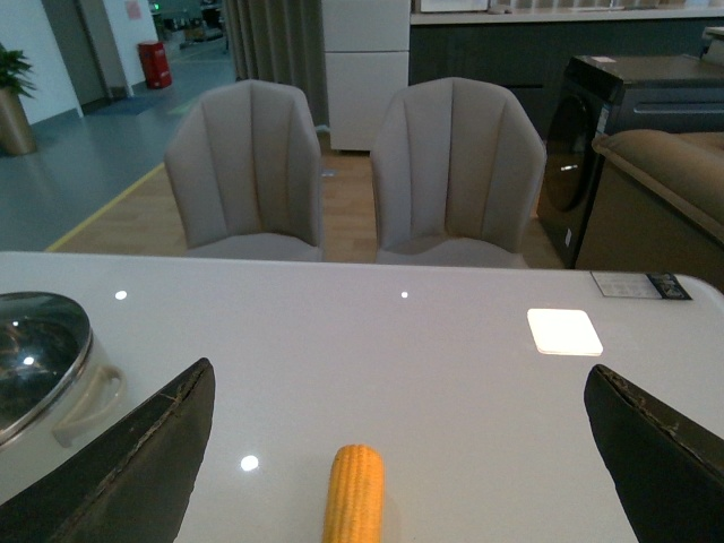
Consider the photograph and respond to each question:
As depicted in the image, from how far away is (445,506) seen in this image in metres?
0.427

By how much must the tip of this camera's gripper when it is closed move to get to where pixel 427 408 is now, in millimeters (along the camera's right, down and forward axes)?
(69, 134, 434)

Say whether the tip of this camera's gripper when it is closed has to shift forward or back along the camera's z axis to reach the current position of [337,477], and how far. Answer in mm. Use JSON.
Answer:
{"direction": "forward", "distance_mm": 297}

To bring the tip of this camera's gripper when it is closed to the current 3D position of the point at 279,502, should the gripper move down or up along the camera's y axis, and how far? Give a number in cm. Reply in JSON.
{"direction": "down", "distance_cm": 19.4}

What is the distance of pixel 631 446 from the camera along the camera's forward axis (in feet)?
0.276

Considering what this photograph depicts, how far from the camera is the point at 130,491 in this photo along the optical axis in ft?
0.227

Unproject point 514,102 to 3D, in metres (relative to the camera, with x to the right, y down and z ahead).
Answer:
(0.371, -0.428, 1.097)

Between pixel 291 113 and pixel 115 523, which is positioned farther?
pixel 291 113

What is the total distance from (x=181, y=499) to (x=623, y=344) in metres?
0.679

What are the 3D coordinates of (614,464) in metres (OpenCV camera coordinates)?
(0.050, 0.037, 0.088)

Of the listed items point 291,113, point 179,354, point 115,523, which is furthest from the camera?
point 291,113

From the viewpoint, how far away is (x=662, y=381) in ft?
1.870

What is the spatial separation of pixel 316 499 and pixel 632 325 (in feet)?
1.716

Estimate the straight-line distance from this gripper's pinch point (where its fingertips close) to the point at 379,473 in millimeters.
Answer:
343

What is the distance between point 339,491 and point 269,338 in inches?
12.02

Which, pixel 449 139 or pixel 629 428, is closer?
pixel 629 428

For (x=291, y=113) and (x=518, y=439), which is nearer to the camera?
(x=518, y=439)

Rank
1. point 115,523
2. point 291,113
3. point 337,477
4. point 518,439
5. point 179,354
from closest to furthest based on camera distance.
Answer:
point 115,523, point 337,477, point 518,439, point 179,354, point 291,113

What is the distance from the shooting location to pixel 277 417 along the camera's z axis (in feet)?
1.719

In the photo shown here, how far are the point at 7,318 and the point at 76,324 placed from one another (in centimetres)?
9.2

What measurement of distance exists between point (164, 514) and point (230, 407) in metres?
0.489

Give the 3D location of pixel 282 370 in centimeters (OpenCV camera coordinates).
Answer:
(-10.6, 12.4, 59.5)

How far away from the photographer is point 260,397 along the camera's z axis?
553 mm

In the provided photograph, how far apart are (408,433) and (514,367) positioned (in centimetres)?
18.5

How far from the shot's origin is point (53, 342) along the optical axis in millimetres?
477

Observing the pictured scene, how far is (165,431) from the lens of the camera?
78 mm

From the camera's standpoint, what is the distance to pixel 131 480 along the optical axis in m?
0.069
